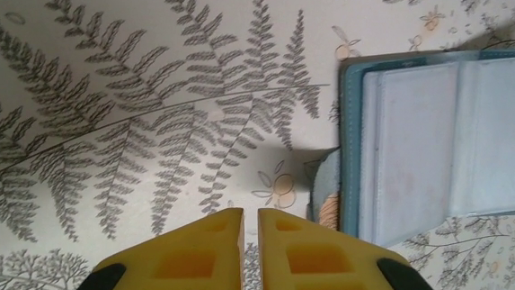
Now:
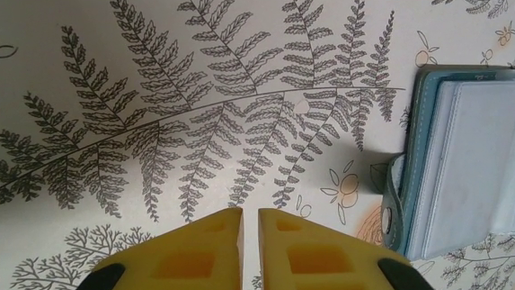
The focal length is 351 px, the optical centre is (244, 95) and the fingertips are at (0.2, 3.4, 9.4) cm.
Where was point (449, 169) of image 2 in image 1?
[387, 158]
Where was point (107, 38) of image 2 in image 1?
out of view
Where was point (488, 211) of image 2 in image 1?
[440, 195]
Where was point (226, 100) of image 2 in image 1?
[132, 116]
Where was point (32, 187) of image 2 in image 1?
out of view
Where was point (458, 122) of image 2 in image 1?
[389, 111]
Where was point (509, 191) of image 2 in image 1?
[461, 173]
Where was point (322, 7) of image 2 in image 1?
[221, 16]
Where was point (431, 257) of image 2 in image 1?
[388, 246]
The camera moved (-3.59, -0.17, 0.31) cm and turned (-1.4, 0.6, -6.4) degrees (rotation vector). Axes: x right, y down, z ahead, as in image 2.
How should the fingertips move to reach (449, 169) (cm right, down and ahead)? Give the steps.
Match in image 1: (387, 158)
Lens distortion: small
Without the rotation = (387, 158) rotated by (1.4, -0.6, 6.4) degrees = (375, 164)
Disparity in x = 375 - 449 = -74 px
Pixels from centre = 375 - 244 = 131 px
Depth = (focal length × move right - pixels from centre × move ahead) / disparity = (351 × (-3.59) - 131 × 0.31) / (-74) = (-1260.09 - 40.61) / (-74) = -1300.7 / (-74) = 17.6 cm
Right of the camera ≈ 10.4 cm
Down from the camera ≈ 3.8 cm
From the fingertips = (right, down, depth) - fingertips = (10.4, 3.8, 17.6) - (0.2, 3.4, 9.4) = (10.2, 0.4, 8.2) cm
If I closed now, would that point be between the fingertips? no
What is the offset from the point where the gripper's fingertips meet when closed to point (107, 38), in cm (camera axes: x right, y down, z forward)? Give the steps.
Match in image 1: out of view, so can't triangulate
Depth ≈ 10.1 cm
Right of the camera = (x - centre x) × depth / focal length = (107 - 244) × 10.1 / 351 = -3.9 cm
Down from the camera = (y - centre y) × depth / focal length = (38 - 95) × 10.1 / 351 = -1.6 cm
From the fingertips = (right, down, depth) - fingertips = (-3.9, -1.6, 10.1) - (0.2, 3.4, 9.4) = (-4.1, -5.0, 0.7) cm
If I closed now, would that point be between the fingertips? no
